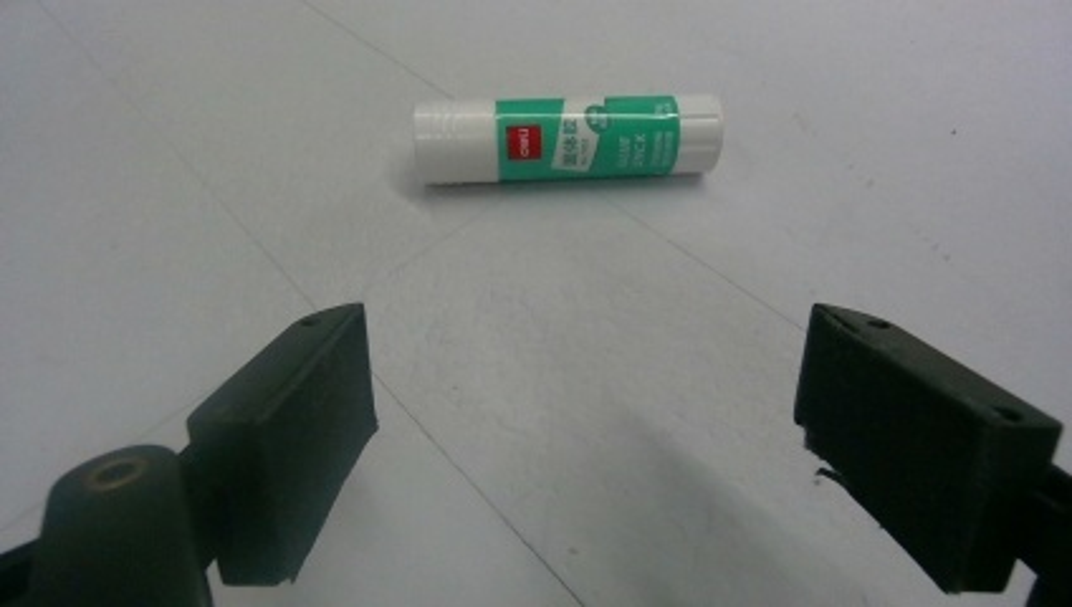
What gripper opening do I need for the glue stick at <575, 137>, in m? 0.024
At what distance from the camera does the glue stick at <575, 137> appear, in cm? 16.8
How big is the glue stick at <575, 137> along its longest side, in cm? 9.5
